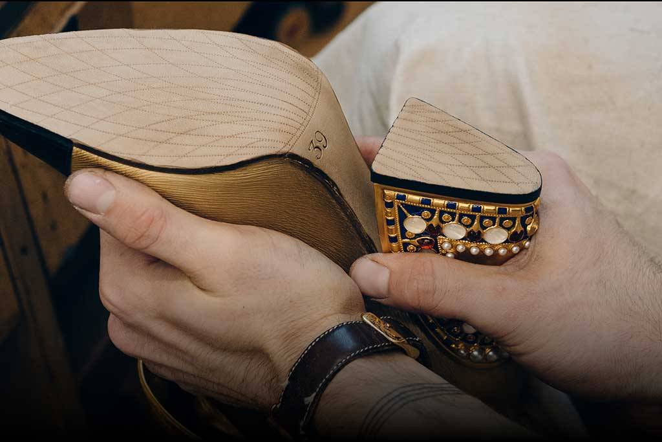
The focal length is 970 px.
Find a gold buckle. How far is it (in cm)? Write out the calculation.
Pixel: (390, 334)
Edges: (363, 313), (419, 355)
Span in pixels = sqrt((419 - 363)**2 + (355 - 313)**2) = 70 px
True span ~ 2.6 cm
Distance = focal length * true span / span in pixels = 970 * 2.6 / 70 = 36.0 cm
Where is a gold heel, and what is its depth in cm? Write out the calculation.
Pixel: (452, 208)
Edges: (425, 103), (492, 365)
Span in pixels = sqrt((492 - 425)**2 + (365 - 103)**2) = 270 px
True span ~ 10.3 cm
Distance = focal length * true span / span in pixels = 970 * 10.3 / 270 = 37.0 cm
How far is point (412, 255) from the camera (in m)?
0.38
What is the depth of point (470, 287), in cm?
37.1
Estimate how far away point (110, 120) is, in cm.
34.5
